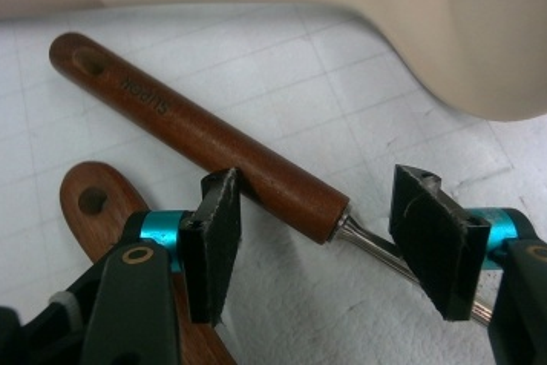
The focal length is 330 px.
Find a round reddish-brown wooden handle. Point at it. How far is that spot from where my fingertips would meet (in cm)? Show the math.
Where the fingertips would meet: at (308, 199), depth ≈ 11.2 cm
Round reddish-brown wooden handle: at (195, 135), depth ≈ 11.3 cm
Ahead = object depth - fingertip depth = 11.3 - 11.2 = 0.1 cm
Right of the fingertips ≈ -3.8 cm
Down from the fingertips ≈ -2.2 cm
Distance = √(ahead² + right² + down²) = √(0.1² + (-3.8)² + (-2.2)²) = 4.4 cm
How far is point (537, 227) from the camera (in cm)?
11.1
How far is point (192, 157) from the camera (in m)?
0.117
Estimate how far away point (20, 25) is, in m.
0.147
